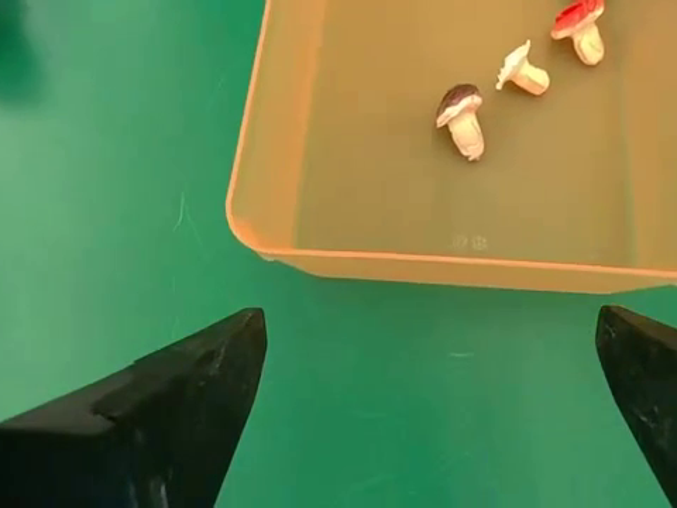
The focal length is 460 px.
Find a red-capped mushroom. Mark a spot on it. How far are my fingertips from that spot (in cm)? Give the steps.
Where the fingertips would meet: at (429, 331), depth: about 10.9 cm
Red-capped mushroom: at (576, 20), depth: about 24.5 cm
Ahead = object depth - fingertip depth = 24.5 - 10.9 = 13.6 cm
Right of the fingertips: about 9.3 cm
Down from the fingertips: about -14.4 cm
Distance = sqrt(ahead^2 + right^2 + down^2) = sqrt(13.6^2 + 9.3^2 + (-14.4)^2) = 21.9 cm
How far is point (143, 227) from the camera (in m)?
0.243
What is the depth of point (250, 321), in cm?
9.7
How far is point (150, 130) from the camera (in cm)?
26.1
